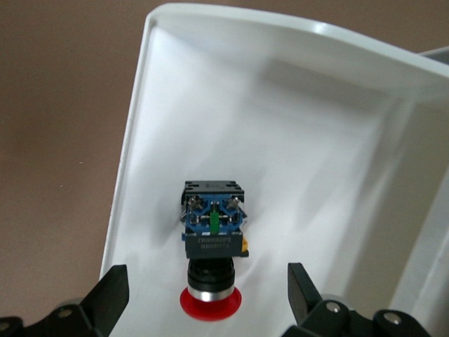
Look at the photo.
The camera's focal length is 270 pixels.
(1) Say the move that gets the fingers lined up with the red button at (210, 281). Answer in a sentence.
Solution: Move 0.2 cm right and 0.7 cm down to align with the red button at (210, 281).
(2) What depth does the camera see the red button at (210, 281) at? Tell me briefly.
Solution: 16.3 cm from the camera.
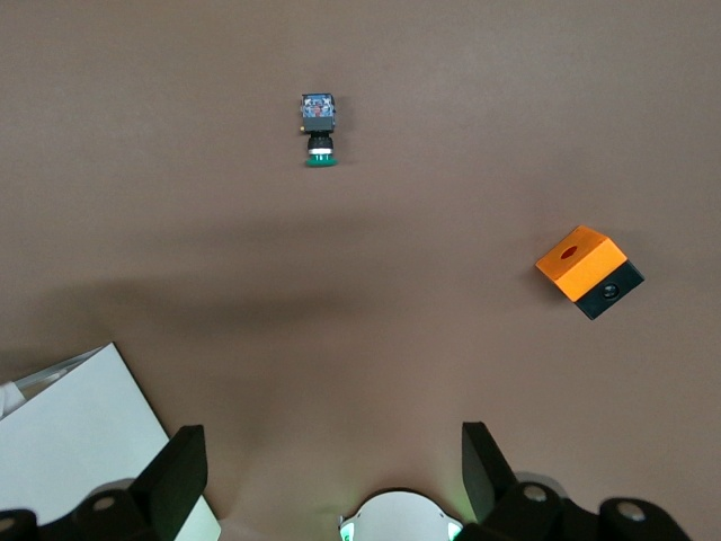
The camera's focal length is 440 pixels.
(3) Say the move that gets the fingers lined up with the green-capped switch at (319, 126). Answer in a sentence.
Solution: Move 3.5 cm left and 18.4 cm up to align with the green-capped switch at (319, 126).
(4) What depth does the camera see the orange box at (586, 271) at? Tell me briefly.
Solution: 46.6 cm from the camera.
